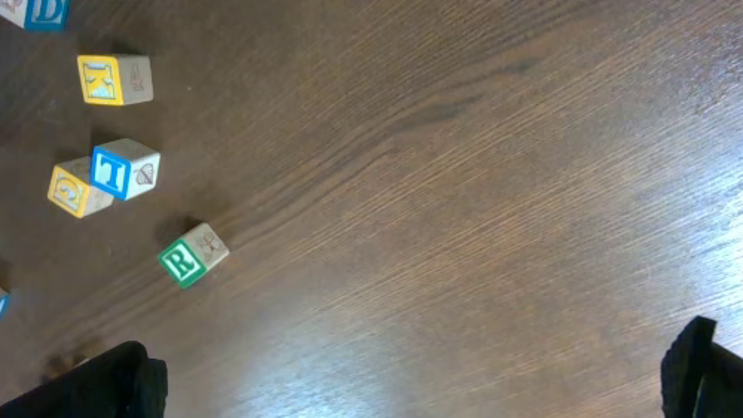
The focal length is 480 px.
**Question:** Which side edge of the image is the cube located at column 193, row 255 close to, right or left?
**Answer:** left

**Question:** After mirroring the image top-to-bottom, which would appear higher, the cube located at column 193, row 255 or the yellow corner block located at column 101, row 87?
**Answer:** the cube

